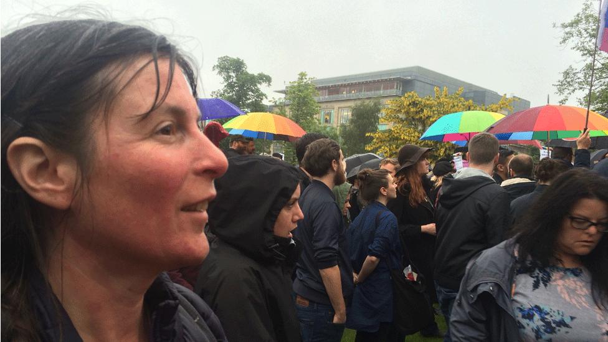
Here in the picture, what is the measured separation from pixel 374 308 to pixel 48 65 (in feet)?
12.4

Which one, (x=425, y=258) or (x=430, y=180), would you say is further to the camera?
(x=430, y=180)

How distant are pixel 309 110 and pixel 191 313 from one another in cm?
4961

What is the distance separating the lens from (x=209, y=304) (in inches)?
73.3

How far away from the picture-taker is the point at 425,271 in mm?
5188

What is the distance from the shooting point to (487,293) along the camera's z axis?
7.91 feet

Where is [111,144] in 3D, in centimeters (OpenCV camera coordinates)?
(-38, -5, 83)

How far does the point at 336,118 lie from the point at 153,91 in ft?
260

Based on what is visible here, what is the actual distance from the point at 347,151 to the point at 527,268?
54.0 m

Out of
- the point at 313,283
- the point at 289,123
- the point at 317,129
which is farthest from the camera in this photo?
the point at 317,129

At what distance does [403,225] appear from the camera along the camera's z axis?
5.11 m

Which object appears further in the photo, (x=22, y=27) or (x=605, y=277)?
(x=605, y=277)

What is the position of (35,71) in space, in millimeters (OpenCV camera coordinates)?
(-527, -194, 816)

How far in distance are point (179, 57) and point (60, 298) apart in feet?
1.98

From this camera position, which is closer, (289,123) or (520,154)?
(520,154)

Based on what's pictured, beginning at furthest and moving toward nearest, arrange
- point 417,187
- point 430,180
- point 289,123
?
point 289,123 > point 430,180 > point 417,187

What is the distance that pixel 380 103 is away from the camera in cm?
5572

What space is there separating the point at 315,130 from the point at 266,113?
47551 mm

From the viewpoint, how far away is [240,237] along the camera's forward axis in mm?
2014

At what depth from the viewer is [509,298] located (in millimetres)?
2365

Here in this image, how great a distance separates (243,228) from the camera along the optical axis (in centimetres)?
204

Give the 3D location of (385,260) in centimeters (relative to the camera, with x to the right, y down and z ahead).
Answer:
(81, 89, 417)

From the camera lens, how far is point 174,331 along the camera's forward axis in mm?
1087
